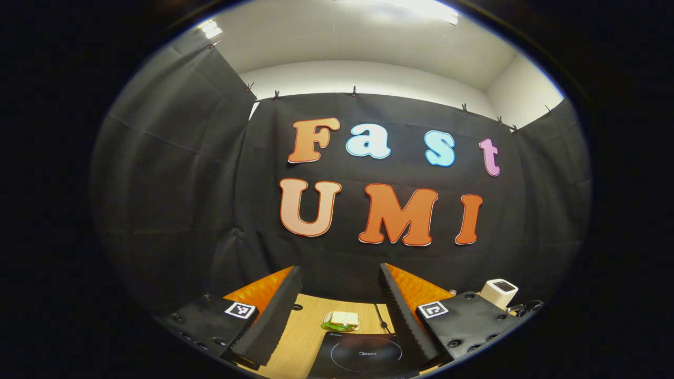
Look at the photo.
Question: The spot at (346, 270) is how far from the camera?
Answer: 0.739 metres

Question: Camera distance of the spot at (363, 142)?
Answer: 0.801 metres

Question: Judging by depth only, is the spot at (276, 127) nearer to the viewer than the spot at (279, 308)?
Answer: No

